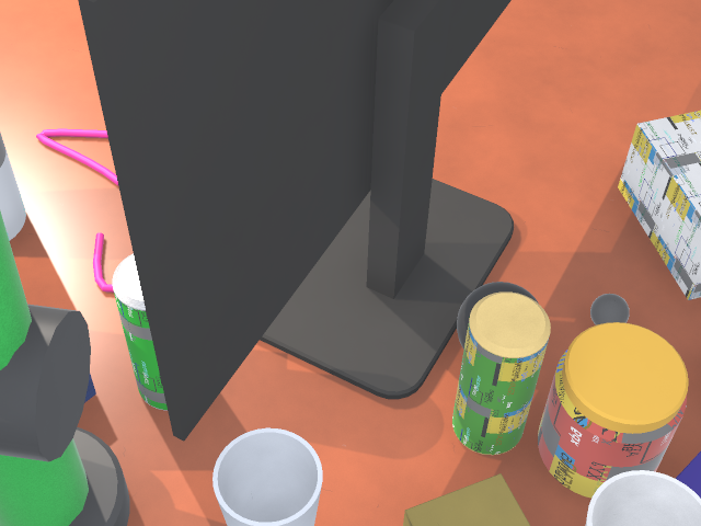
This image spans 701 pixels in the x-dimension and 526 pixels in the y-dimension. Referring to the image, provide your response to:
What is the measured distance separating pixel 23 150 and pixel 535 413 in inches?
20.29

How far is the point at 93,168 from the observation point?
96.5 cm

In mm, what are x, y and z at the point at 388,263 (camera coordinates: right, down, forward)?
(29, 0, 840)

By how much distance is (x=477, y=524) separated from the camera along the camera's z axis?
72.8 centimetres

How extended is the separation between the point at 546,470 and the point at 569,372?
106mm

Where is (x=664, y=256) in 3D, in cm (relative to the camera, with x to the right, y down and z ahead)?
(26.3, -0.5, 90.9)

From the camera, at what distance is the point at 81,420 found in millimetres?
807

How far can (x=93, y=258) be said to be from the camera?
898mm

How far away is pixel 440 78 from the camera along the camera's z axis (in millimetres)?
749

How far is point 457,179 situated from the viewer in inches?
38.16

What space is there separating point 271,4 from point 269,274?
197 mm

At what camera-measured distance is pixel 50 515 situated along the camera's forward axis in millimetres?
694

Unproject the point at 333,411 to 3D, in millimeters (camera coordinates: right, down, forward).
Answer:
(-13, 112, 815)

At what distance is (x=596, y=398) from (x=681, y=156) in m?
0.272

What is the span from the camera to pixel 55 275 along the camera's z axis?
89.3 cm

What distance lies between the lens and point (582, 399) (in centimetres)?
70.3
